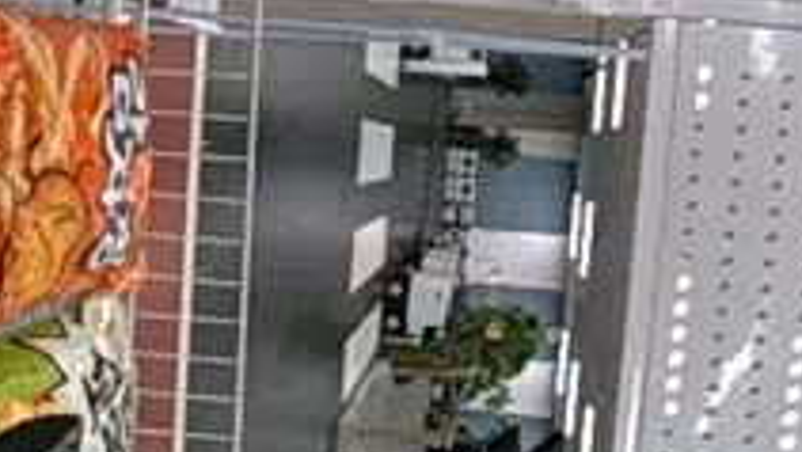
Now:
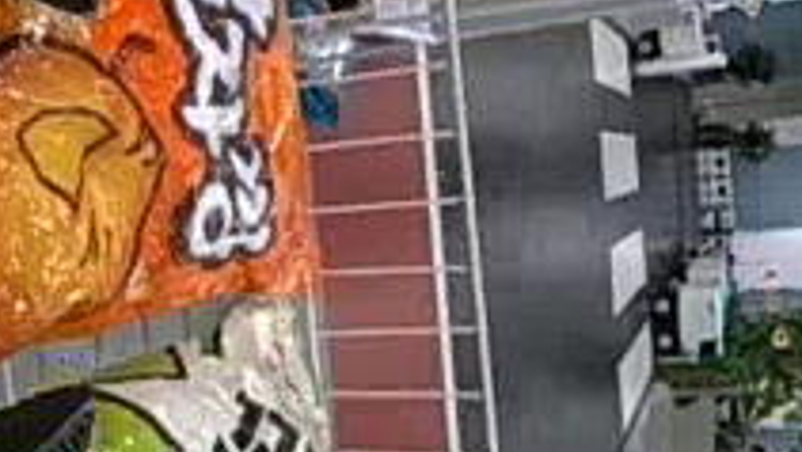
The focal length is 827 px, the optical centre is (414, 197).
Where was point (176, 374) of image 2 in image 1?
[62, 334]
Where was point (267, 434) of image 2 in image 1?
[107, 375]
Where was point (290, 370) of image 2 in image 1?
[118, 336]
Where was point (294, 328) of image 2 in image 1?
[121, 310]
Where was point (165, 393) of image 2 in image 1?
[58, 345]
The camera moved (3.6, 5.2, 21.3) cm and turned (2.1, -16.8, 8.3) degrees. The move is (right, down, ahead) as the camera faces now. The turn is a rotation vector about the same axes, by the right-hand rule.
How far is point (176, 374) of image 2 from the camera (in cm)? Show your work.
In image 1: (62, 334)
Lens distortion: small
Corrected for the turn = (62, 334) rotated by (-2.1, 16.8, -8.3) degrees = (345, 384)
Shift in x = 345 - 176 = 169 px
Pixels from centre = 345 - 414 = -69 px
Depth = (focal length * move right - pixels from centre * move ahead) / shift = (827 * 3.6 - (-69) * 21.3) / 169 = (2977.2 - (-1469.7)) / 169 = 4446.9 / 169 = 26.3 cm
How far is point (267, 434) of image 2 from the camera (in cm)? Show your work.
In image 1: (107, 375)
Lens distortion: small
Corrected for the turn = (107, 375) rotated by (-2.1, 16.8, -8.3) degrees = (389, 419)
Shift in x = 389 - 267 = 122 px
Pixels from centre = 389 - 414 = -25 px
Depth = (focal length * move right - pixels from centre * move ahead) / shift = (827 * 3.6 - (-25) * 21.3) / 122 = (2977.2 - (-532.5)) / 122 = 3509.7 / 122 = 28.8 cm
